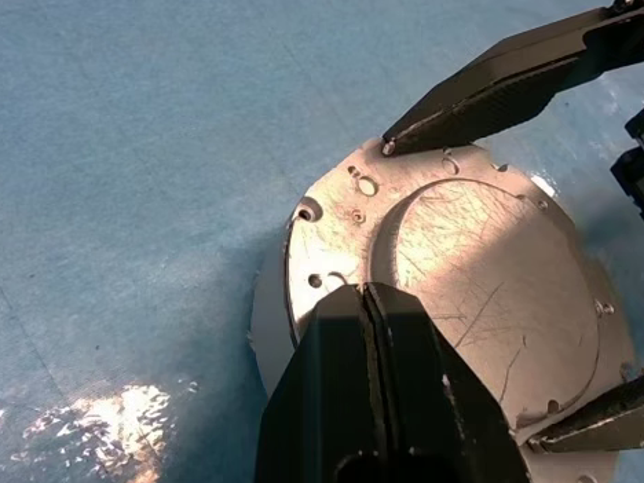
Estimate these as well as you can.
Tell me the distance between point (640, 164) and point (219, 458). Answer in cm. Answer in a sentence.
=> I get 14.8 cm.
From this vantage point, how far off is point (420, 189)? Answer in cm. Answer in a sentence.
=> That's 12.4 cm.
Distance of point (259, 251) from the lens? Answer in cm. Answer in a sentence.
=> The depth is 16.1 cm.
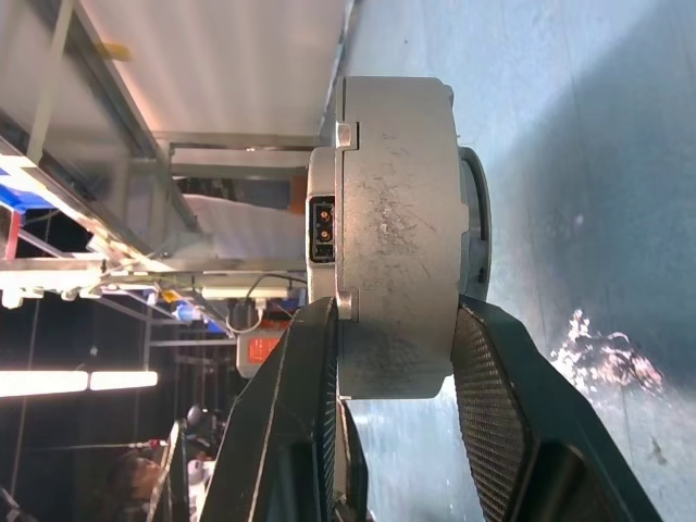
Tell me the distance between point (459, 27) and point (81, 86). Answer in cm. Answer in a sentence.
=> I get 64.3 cm.
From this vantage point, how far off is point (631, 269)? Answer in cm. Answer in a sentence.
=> That's 13.1 cm.
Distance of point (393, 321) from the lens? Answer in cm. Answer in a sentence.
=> The depth is 9.3 cm.
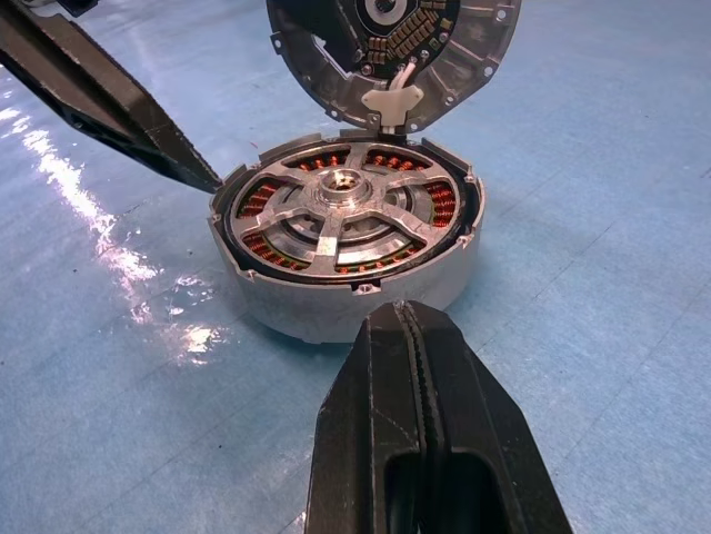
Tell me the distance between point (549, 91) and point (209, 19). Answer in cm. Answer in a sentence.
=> I get 36.5 cm.
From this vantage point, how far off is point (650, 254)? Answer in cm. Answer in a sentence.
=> That's 17.2 cm.
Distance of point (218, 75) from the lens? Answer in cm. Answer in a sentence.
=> The depth is 35.3 cm.
